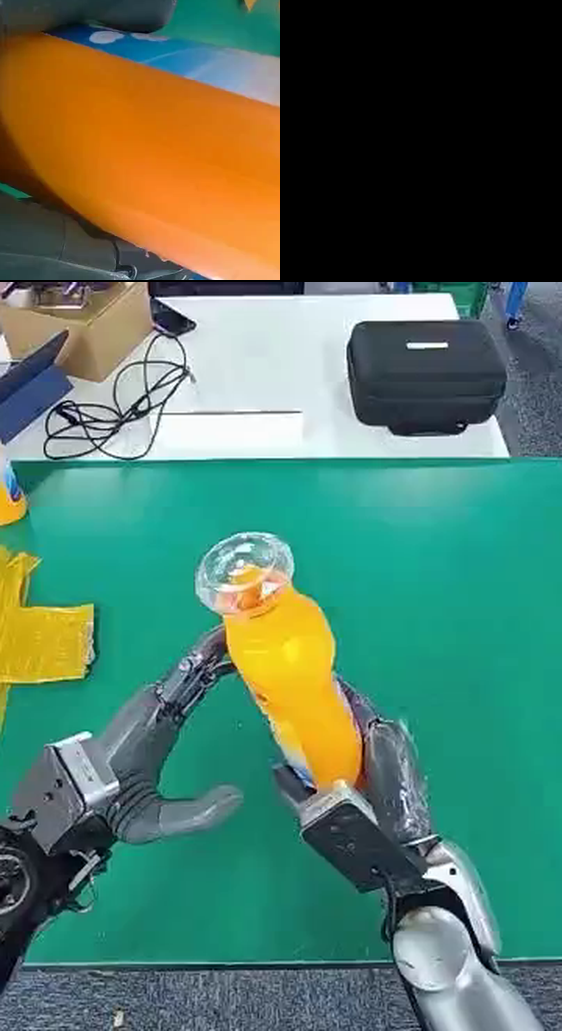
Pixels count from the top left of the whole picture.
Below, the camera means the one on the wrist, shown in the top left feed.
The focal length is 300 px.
Question: Tell me the distance from the camera to the spot at pixel column 261, row 20. [inches]
Answer: 21.9

Question: depth check: the spot at pixel column 197, row 3 vs the spot at pixel column 264, row 10, which is farther
Answer: spot at pixel column 264, row 10

Question: how far the spot at pixel column 261, row 20 from the spot at pixel column 197, row 3
[inches]
Answer: 8.4

Question: Estimate the camera's range to the spot at pixel column 275, row 22. [inches]
Answer: 23.4

Question: Determine the distance from the spot at pixel column 275, row 22 to the spot at pixel column 264, row 10. [inches]
Answer: 2.7

